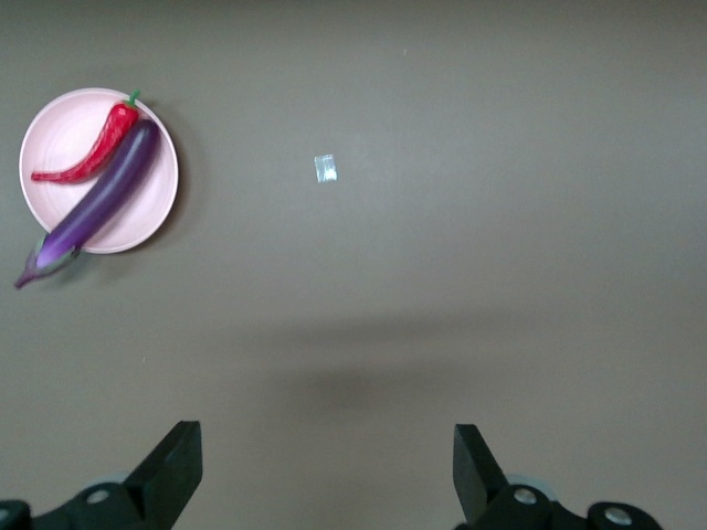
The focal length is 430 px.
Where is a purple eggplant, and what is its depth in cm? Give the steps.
Pixel: (130, 162)
Endpoints: (37, 279), (158, 128)
Span in the image = √((158 - 37)² + (279 - 128)²) = 193 px
Actual span ≈ 22.9 cm
Depth = focal length × actual span / span in the image = 430 × 22.9 / 193 = 51.0 cm
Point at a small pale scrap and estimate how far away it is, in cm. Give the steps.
Pixel: (325, 165)
Endpoints: (323, 155), (328, 181)
Span in the image = √((328 - 323)² + (181 - 155)²) = 26 px
Actual span ≈ 3.3 cm
Depth = focal length × actual span / span in the image = 430 × 3.3 / 26 = 54.6 cm
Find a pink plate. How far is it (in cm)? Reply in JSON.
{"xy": [62, 133], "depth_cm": 53.6}
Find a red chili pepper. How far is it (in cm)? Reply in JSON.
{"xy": [124, 115], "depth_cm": 50.2}
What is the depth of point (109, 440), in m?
0.581
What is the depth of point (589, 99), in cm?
52.2
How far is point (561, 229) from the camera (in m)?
0.536
